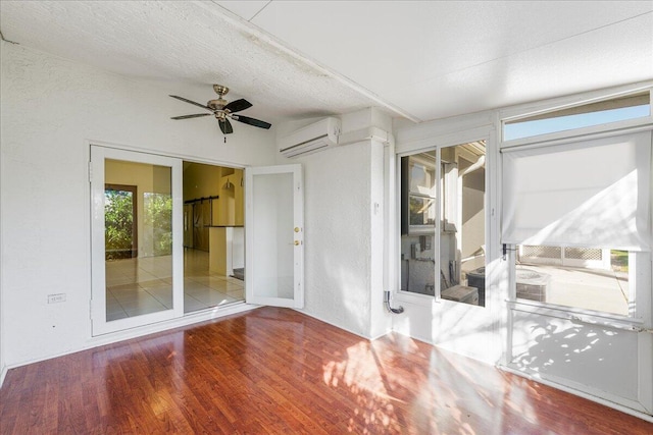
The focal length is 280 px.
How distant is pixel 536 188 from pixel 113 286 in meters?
4.51

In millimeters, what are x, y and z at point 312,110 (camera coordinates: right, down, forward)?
(-175, -1363, 3598)

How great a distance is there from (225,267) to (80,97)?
414 centimetres

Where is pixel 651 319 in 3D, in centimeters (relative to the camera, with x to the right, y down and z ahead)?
(240, 75, 209)

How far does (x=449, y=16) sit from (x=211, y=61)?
1916mm

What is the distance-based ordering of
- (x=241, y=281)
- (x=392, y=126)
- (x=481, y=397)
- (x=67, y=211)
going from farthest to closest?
(x=241, y=281)
(x=392, y=126)
(x=67, y=211)
(x=481, y=397)

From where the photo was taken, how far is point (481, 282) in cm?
295

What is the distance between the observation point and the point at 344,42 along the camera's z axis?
1.94 meters

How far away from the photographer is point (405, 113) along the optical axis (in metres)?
3.11

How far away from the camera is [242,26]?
1795 mm

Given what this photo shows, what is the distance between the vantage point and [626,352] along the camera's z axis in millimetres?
2180

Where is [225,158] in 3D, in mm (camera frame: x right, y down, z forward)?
(-1411, -831, 3969)

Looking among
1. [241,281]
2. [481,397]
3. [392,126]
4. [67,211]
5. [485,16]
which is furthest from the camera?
[241,281]

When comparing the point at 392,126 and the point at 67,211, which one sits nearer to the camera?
the point at 67,211

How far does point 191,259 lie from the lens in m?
7.84

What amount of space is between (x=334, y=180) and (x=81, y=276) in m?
2.91

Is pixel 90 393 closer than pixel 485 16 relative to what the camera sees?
No

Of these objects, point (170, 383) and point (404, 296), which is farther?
point (404, 296)

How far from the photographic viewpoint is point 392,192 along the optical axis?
3.50 m

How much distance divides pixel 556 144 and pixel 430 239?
1479mm

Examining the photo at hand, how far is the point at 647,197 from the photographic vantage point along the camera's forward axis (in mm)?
2105

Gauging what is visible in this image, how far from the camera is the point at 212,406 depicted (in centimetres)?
207

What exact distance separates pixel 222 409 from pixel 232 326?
1613 mm
